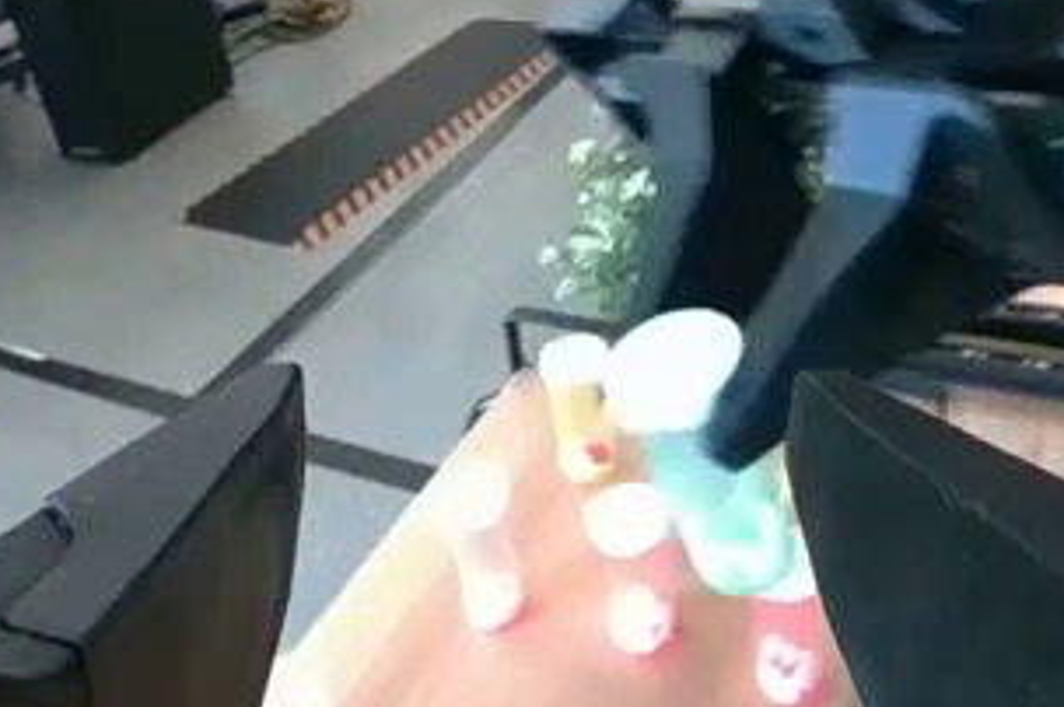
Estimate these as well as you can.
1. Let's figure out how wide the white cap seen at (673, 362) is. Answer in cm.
2.7
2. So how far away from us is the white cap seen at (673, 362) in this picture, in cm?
23.5
